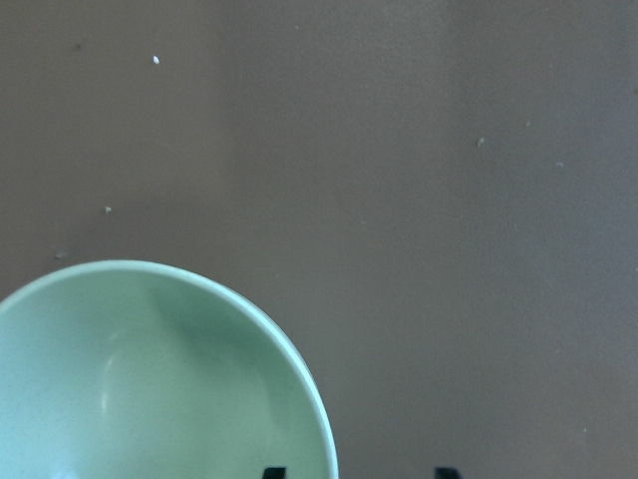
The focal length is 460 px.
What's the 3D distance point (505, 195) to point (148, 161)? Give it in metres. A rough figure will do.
about 0.16m
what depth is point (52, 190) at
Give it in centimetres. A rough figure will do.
about 21cm
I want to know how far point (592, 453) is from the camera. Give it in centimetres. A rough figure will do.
about 19cm
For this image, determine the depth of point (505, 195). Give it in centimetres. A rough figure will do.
about 19cm
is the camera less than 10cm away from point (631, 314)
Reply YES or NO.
NO
